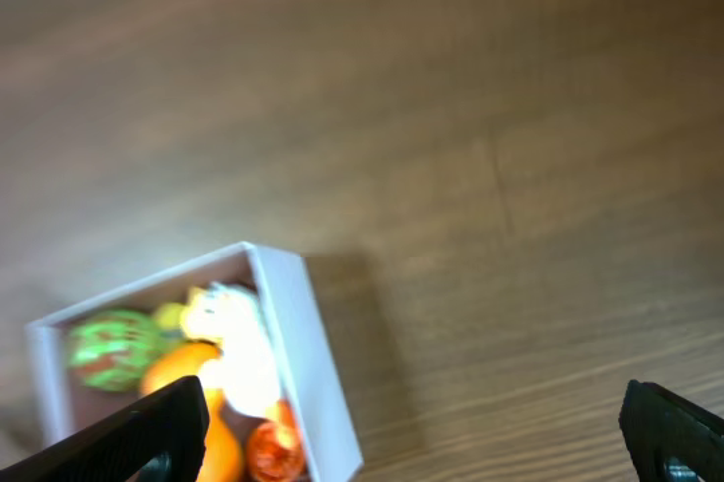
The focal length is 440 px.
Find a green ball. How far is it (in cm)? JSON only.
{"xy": [114, 340], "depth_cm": 33.3}
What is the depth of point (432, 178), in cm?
40.2
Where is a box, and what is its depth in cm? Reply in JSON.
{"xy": [263, 261], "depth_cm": 32.7}
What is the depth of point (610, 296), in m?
0.362
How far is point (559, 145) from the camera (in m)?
0.390
